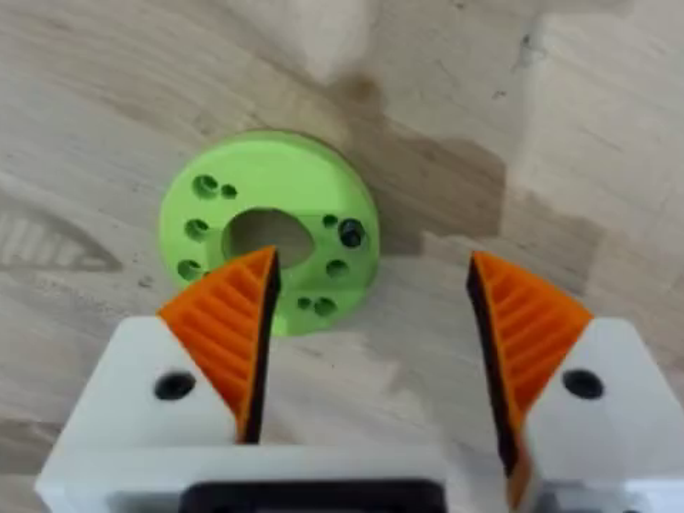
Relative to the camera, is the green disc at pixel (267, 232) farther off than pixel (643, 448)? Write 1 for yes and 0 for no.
1
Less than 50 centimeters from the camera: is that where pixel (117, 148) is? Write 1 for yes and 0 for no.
1
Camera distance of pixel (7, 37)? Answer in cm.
Somewhere near 19.5 centimeters.
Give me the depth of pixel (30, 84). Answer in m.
0.203 meters or so.
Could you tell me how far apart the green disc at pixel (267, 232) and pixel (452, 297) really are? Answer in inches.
Just about 3.5 inches.
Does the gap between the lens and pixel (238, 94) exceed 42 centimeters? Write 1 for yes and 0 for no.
0
